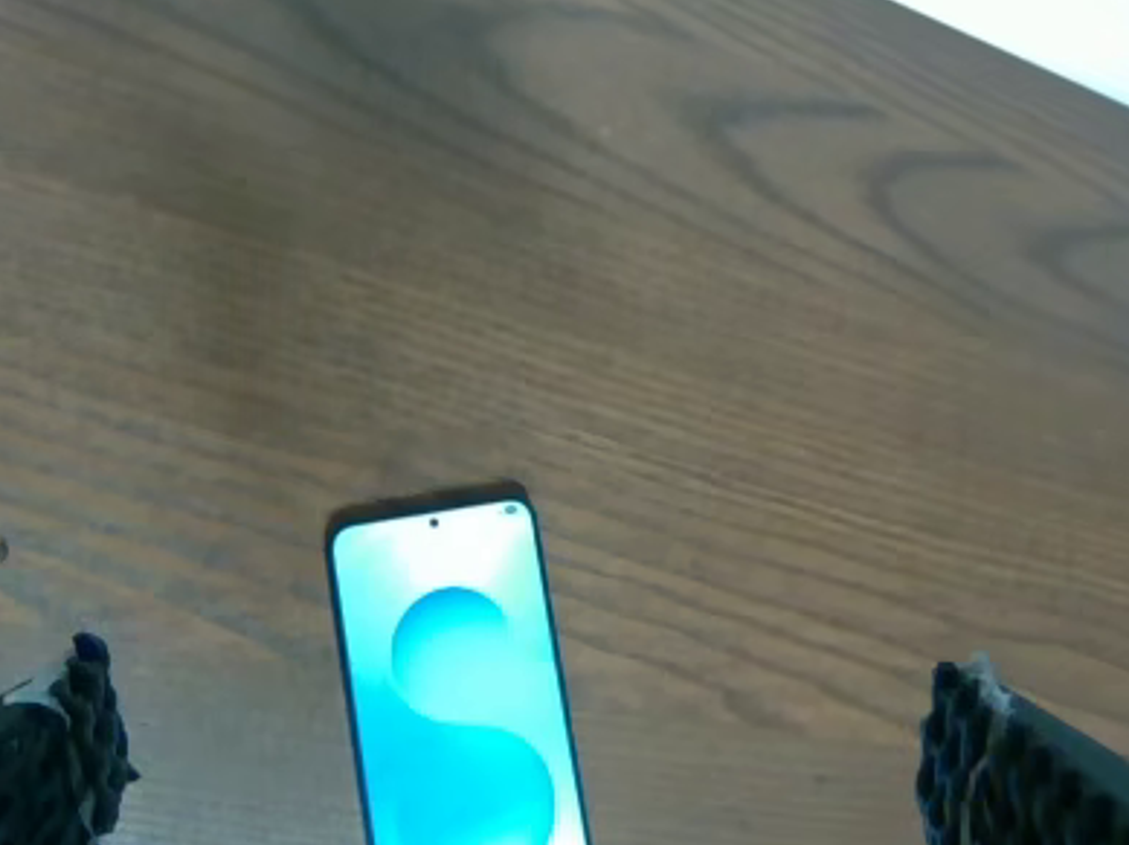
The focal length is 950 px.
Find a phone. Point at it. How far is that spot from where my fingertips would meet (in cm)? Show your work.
Where the fingertips would meet: at (523, 730), depth ≈ 9.5 cm
Phone: at (471, 785), depth ≈ 31.3 cm
Forward = object depth - fingertip depth = 31.3 - 9.5 = 21.8 cm
Right of the fingertips ≈ -1.9 cm
Down from the fingertips ≈ 9.6 cm
Total distance = √(forward² + right² + down²) = √(21.8² + (-1.9)² + 9.6²) = 23.9 cm
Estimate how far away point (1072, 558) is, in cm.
44.1
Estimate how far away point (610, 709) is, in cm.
34.6
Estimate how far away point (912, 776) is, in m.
0.39
